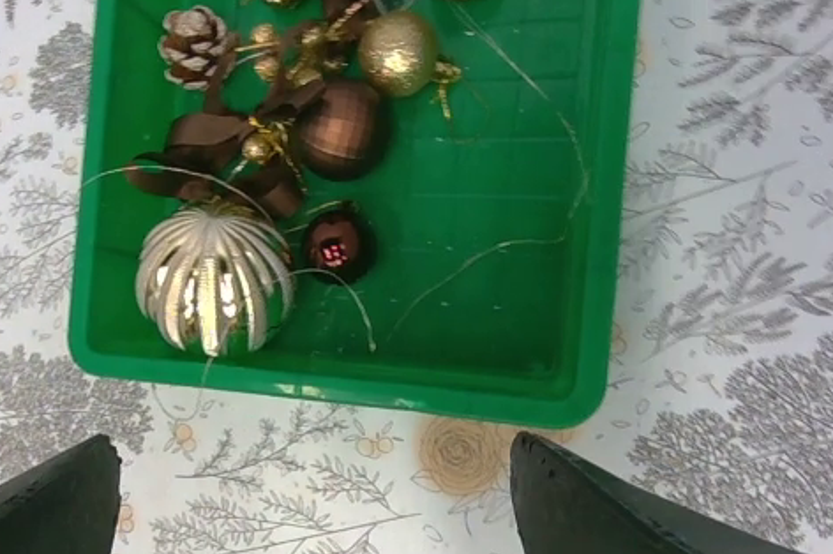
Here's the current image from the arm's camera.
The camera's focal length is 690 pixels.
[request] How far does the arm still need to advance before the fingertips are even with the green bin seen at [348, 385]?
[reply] Estimated 0.102 m.
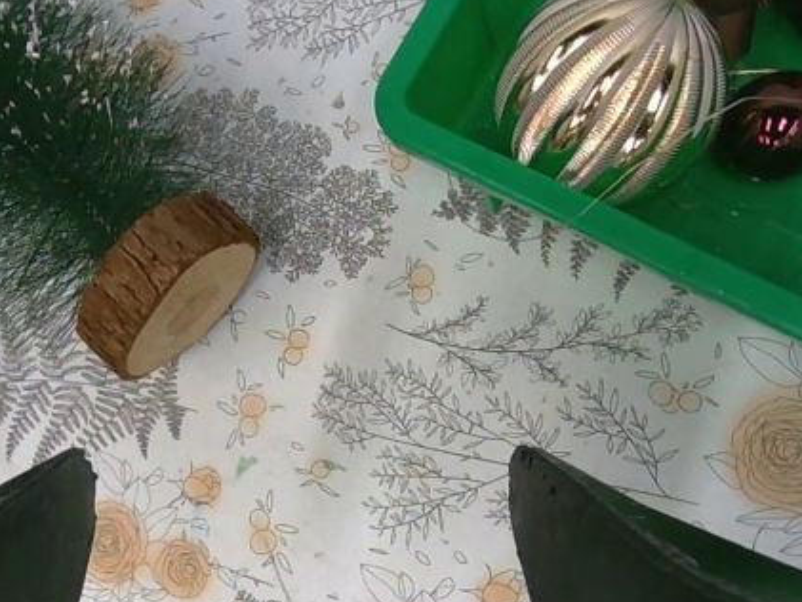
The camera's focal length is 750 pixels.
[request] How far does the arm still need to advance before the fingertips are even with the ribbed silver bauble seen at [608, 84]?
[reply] Estimated 0.136 m.
